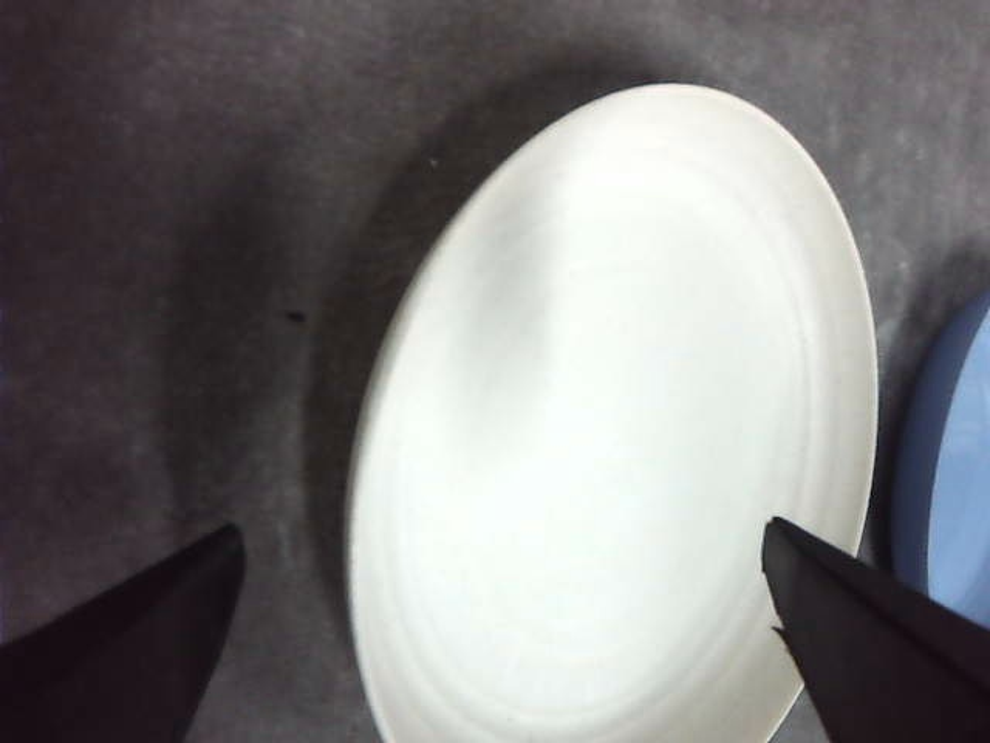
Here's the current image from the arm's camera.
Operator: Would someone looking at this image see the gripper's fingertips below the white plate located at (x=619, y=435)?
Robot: Yes.
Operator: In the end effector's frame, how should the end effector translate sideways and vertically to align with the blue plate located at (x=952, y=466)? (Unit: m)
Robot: Go 0.218 metres to the right and 0.094 metres down.
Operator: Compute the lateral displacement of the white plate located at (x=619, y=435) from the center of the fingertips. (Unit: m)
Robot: Around 0.032 metres to the right.
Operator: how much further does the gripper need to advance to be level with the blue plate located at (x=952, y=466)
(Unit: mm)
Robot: Approx. 204 millimetres.
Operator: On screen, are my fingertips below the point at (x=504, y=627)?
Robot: No.
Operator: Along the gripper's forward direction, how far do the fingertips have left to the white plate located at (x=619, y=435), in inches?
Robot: 3.2 inches in the pointing direction.
